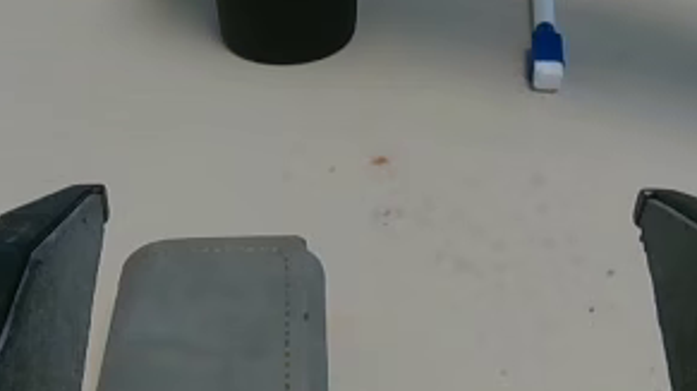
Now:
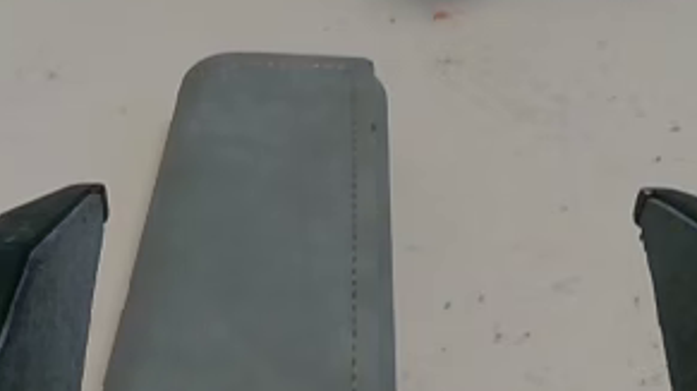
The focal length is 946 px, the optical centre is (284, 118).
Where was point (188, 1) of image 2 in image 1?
[133, 162]
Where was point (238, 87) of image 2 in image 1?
[175, 278]
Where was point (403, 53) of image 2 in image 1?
[343, 207]
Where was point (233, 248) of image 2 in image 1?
out of view
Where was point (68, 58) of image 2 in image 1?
hidden
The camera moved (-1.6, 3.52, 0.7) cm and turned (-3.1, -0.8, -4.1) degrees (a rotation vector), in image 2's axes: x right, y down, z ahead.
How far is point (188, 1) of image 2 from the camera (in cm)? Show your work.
In image 1: (133, 162)
Lens distortion: small
Without the rotation = (133, 162) rotated by (3.1, 0.8, 4.1) degrees = (146, 100)
Shift in y = 100 - 1 = 99 px
Pixels from centre = 100 - 118 = -18 px
Depth = (focal length * move down - pixels from centre * move ahead) / shift = (946 * 3.52 - (-18) * 0.7) / 99 = (3329.92 - (-12.6)) / 99 = 3342.52 / 99 = 33.8 cm
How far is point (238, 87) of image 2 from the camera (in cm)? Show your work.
In image 1: (175, 278)
Lens distortion: small
Without the rotation = (175, 278) rotated by (3.1, 0.8, 4.1) degrees = (180, 218)
Shift in y = 218 - 87 = 131 px
Pixels from centre = 218 - 118 = 100 px
Depth = (focal length * move down - pixels from centre * move ahead) / shift = (946 * 3.52 - 100 * 0.7) / 131 = (3329.92 - 70) / 131 = 3259.92 / 131 = 24.9 cm
